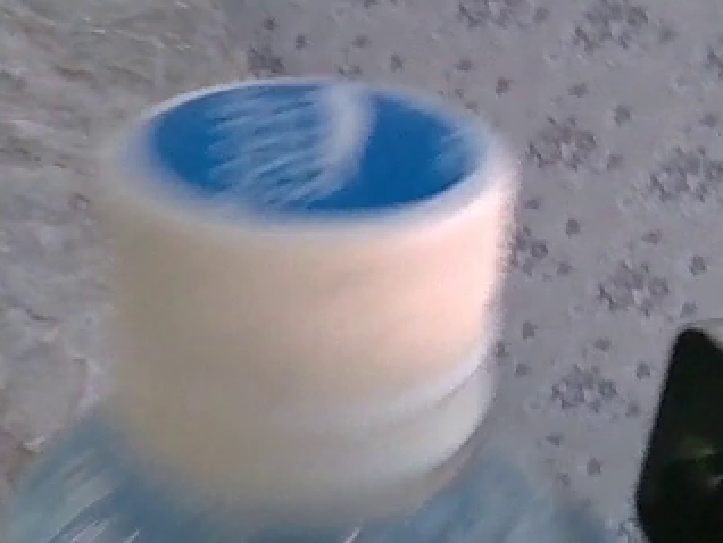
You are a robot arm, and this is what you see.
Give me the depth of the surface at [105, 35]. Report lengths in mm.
561

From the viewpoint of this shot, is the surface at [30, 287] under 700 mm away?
yes

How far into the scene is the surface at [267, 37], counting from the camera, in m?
0.758

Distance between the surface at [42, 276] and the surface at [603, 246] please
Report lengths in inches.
15.9

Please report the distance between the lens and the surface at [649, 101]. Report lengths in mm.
636

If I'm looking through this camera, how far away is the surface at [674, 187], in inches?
25.2

